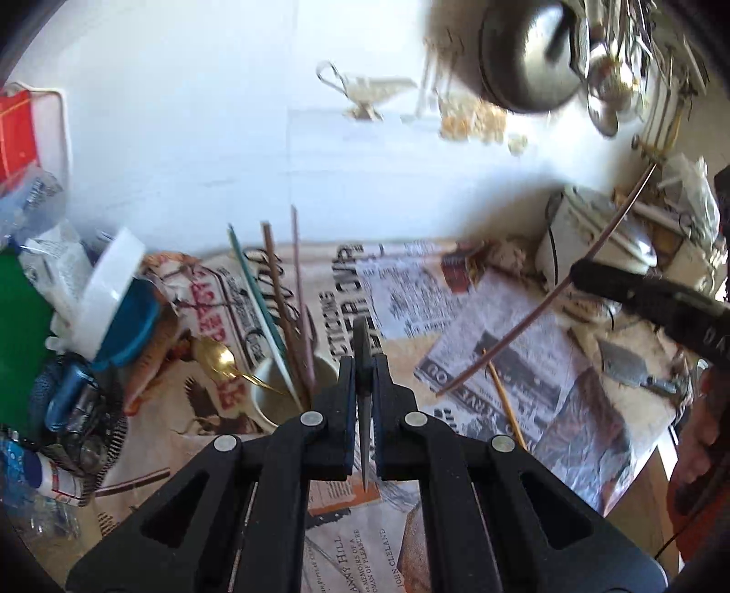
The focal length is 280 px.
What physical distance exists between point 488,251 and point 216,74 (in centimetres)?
55.8

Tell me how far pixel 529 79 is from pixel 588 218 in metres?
0.262

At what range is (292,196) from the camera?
14.81 inches

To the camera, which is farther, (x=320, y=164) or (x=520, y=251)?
(x=520, y=251)

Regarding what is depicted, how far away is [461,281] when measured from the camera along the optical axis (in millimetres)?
498

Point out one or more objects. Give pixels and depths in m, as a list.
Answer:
- dark grey chopstick [363,410]: 0.123 m
- white cup [273,402]: 0.241 m
- teal chopstick [257,300]: 0.234 m
- newspaper-covered table [570,433]: 0.298 m
- yellow chopstick [504,402]: 0.332 m
- gold spoon [214,358]: 0.188 m

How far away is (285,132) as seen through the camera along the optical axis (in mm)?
306

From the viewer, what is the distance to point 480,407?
32.7cm

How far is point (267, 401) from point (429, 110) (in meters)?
0.410

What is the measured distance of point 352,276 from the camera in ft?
1.551

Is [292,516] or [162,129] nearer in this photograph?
[292,516]

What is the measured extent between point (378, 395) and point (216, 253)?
40.7cm

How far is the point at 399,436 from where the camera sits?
7.3 centimetres

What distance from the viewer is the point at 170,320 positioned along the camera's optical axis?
1.052 ft

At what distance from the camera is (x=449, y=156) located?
388 millimetres

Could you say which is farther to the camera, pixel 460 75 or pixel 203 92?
pixel 460 75

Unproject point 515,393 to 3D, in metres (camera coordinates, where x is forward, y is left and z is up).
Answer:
(0.345, -0.216, -0.143)

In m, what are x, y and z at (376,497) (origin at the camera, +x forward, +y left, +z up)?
(0.241, -0.011, -0.217)
